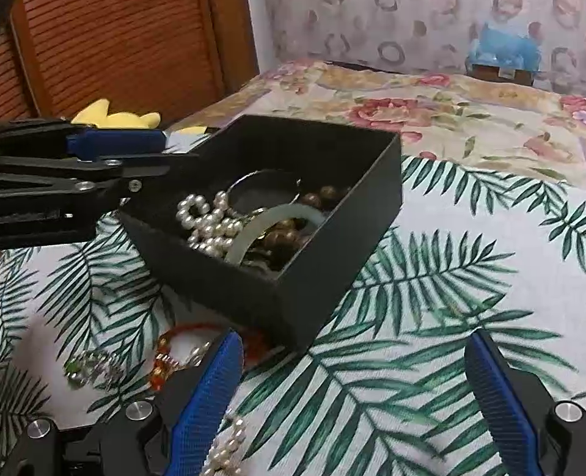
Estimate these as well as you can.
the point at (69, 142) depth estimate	17.7 cm
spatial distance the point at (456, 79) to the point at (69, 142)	130.5 cm
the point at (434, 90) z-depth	113.8 cm
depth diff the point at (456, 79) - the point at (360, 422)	101.0 cm
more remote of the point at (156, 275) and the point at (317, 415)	the point at (156, 275)
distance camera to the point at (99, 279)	25.8 cm
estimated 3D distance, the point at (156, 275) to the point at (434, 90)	118.2 cm
